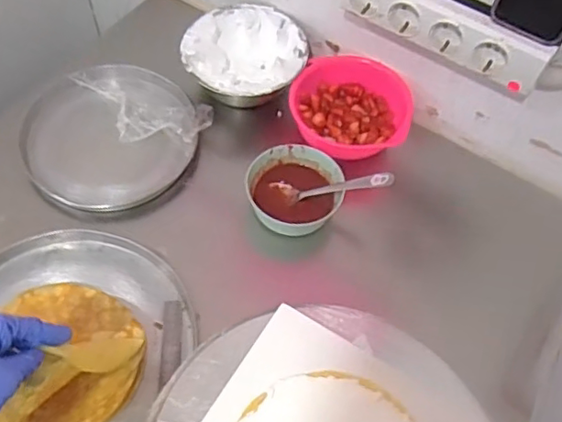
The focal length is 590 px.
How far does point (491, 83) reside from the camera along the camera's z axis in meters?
0.684

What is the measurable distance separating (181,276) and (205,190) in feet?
0.447

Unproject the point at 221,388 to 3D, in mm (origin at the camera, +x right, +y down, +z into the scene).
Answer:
(-52, 152, 495)

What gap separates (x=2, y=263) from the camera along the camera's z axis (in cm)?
67.0

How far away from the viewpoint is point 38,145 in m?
0.769

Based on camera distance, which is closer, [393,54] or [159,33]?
[393,54]

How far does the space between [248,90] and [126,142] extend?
7.08 inches

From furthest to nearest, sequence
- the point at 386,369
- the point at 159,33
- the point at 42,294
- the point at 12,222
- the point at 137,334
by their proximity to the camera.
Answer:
1. the point at 159,33
2. the point at 12,222
3. the point at 42,294
4. the point at 137,334
5. the point at 386,369

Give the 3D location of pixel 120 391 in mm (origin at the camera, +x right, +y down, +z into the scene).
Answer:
(-166, 185, 585)

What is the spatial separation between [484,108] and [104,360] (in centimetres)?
54.3

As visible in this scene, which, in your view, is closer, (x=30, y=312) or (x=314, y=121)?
(x=30, y=312)

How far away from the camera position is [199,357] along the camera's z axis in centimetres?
51.1

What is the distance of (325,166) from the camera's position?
0.746 metres

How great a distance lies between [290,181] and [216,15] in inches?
10.82

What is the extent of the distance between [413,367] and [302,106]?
40.6cm

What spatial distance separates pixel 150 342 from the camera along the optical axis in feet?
2.107

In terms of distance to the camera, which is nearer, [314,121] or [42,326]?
[42,326]

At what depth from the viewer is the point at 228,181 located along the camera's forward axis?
0.781 meters

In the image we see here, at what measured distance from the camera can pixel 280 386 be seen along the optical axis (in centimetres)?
48.9

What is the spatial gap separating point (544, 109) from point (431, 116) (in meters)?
0.140

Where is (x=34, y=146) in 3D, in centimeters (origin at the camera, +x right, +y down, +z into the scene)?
(-33.2, -8.6, 76.7)

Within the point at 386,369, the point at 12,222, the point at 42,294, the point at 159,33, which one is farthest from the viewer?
the point at 159,33

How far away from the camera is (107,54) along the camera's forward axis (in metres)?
0.923
